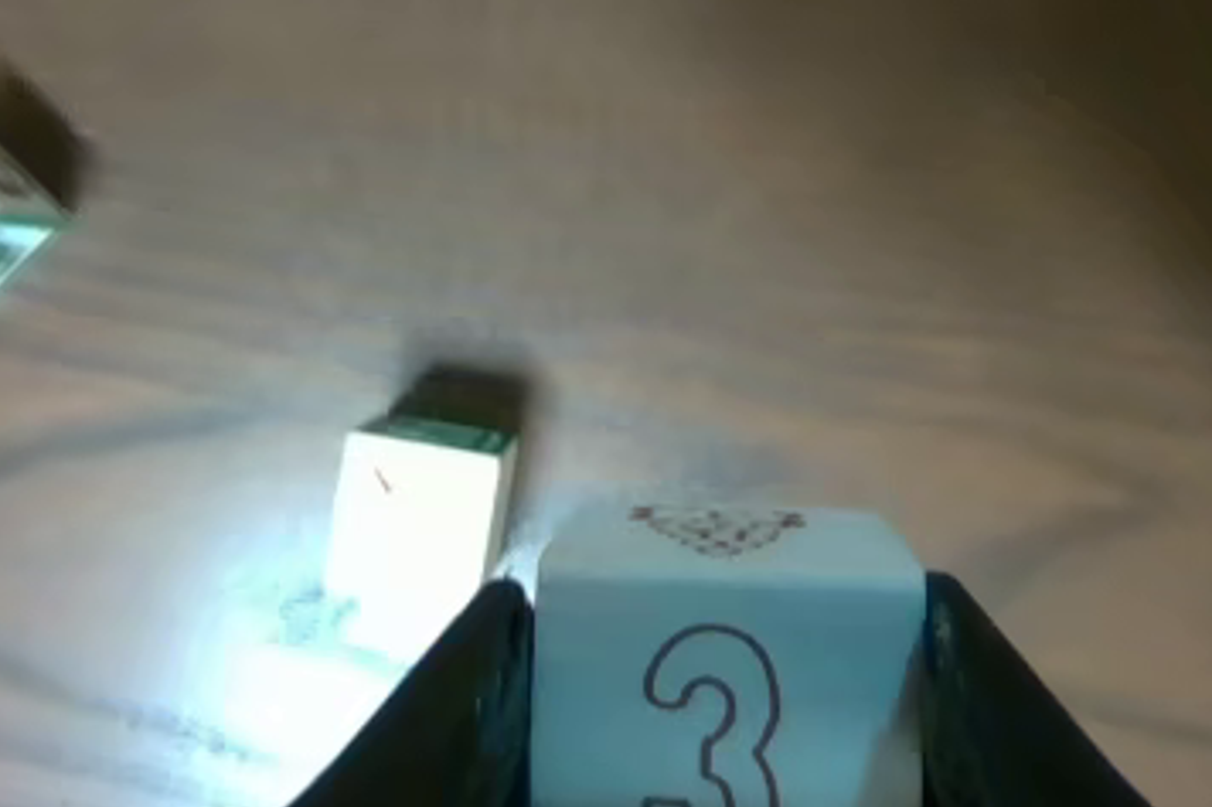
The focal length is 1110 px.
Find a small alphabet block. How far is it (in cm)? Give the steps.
Position in the image: (726, 635)
Edge pixels: (536, 698), (917, 698)
Size in pixels = 917 − 536 = 381 px
Actual size ≈ 2.8 cm
Distance = focal length × actual size ÷ size in pixels = 1110 × 2.8 ÷ 381 = 8.2 cm
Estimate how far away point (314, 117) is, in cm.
24.3
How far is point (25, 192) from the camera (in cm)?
23.2
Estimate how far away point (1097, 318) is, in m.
0.249
